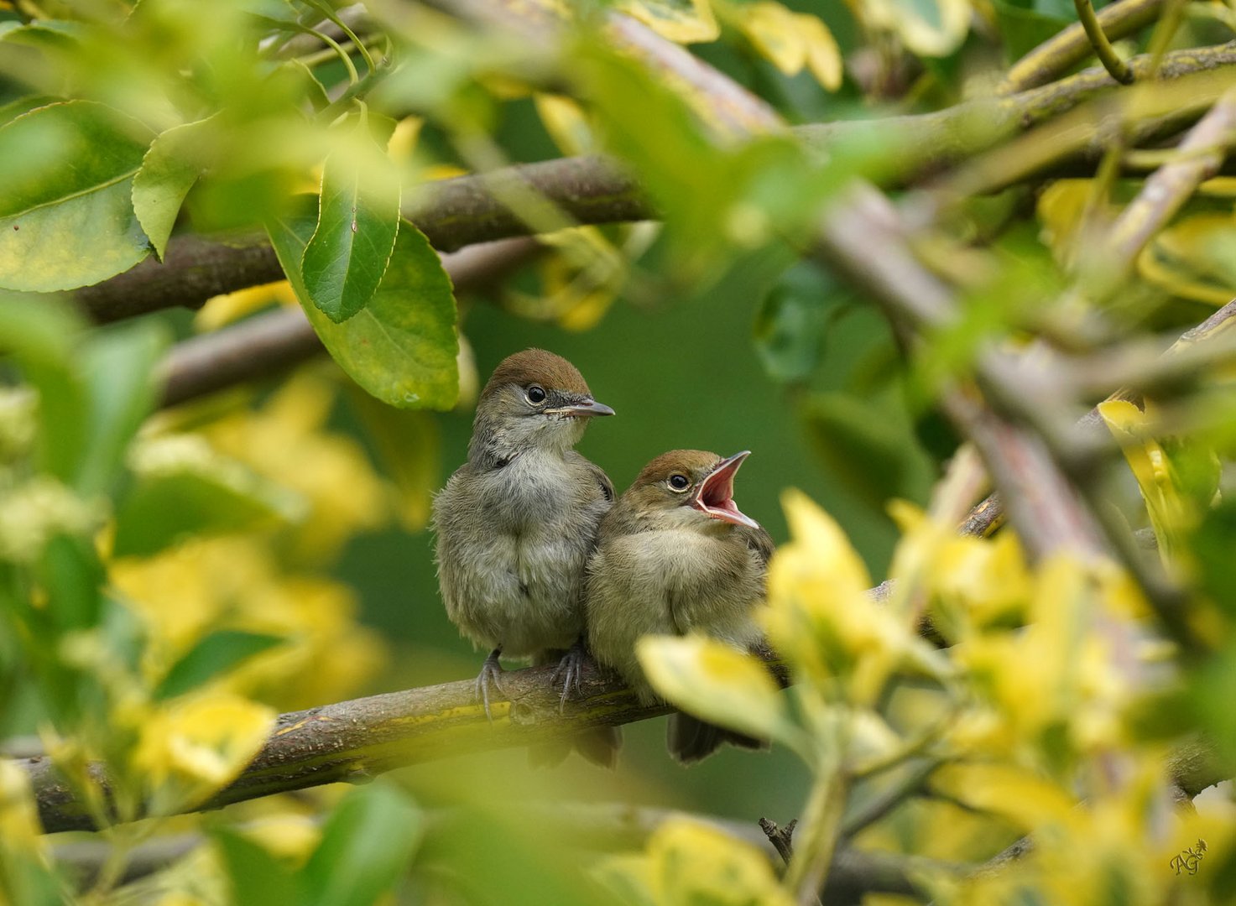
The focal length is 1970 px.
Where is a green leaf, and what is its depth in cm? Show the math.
Pixel: (388, 321)
Edge pixels: (292, 218), (457, 396)
Span in the image = √((457 − 292)² + (396 − 218)²) = 243 px
Real span ≈ 5.9 cm
Distance = focal length × real span / span in the image = 1970 × 5.9 / 243 = 47.8 cm
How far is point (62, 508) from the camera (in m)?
0.38
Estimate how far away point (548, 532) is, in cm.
69.8
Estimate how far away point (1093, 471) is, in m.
0.32
